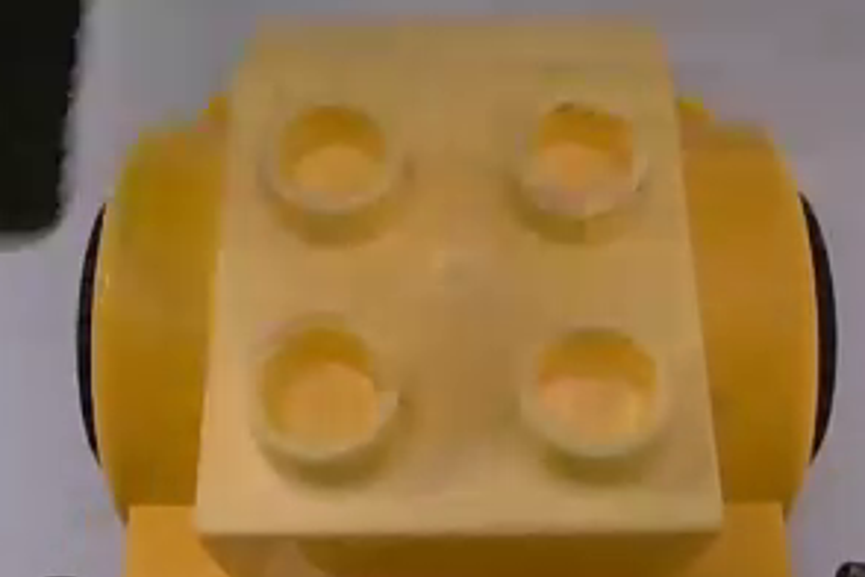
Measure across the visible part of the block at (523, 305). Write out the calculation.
Real size: about 3.2 cm
Edges: (212, 311), (697, 302)
Size in pixels = sqrt((697 - 212)^2 + (311 - 302)^2) = 485 px
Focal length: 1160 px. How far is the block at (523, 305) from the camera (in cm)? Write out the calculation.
Distance = focal length * real size / size in pixels = 1160 * 3.2 / 485 = 7.7 cm
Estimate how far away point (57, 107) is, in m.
0.07
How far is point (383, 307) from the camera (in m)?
0.08
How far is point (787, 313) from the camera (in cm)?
8.7
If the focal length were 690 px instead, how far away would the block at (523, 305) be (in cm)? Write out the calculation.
Distance = focal length * real size / size in pixels = 690 * 3.2 / 485 = 4.6 cm
